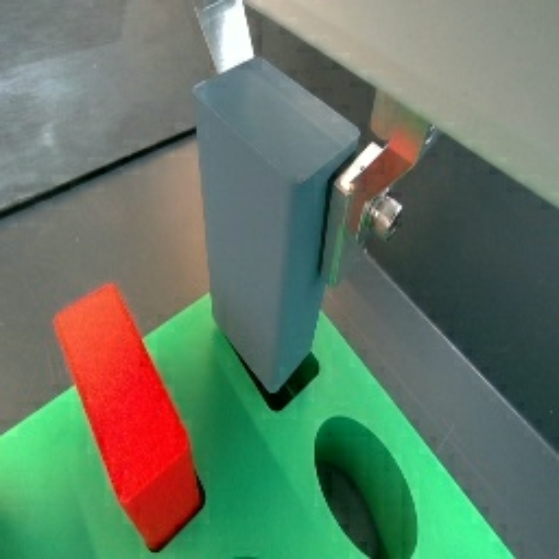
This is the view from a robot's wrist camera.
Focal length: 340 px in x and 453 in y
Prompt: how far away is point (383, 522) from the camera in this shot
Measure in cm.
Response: 18.6

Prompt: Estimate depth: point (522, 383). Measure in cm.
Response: 23.7

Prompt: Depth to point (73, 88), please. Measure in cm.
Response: 30.8

